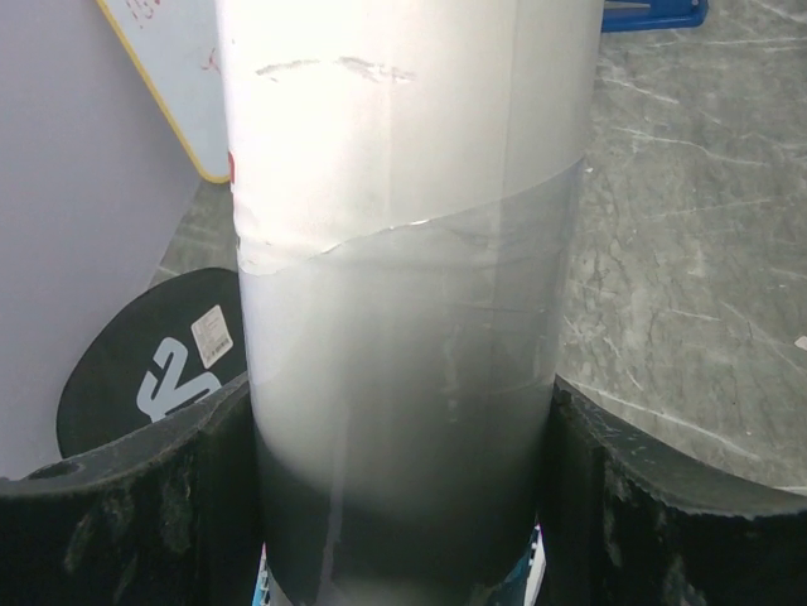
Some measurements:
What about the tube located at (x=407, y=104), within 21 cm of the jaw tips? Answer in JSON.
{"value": true}

